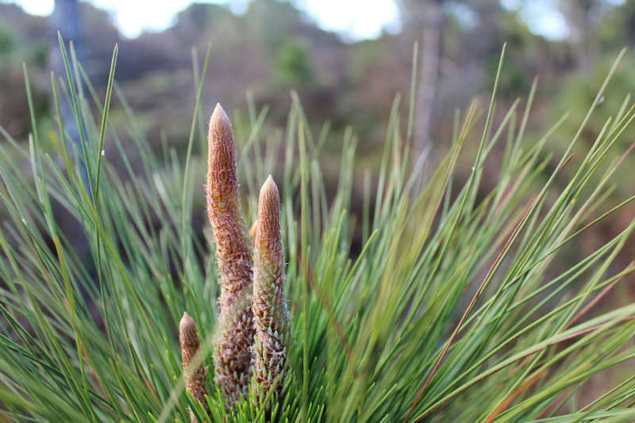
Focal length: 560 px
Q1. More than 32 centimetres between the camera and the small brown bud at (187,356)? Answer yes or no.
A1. No

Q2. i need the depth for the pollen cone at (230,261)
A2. ~22.0 centimetres

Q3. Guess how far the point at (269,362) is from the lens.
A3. ~21.3 centimetres

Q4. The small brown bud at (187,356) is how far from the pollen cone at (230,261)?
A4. ~3.9 centimetres

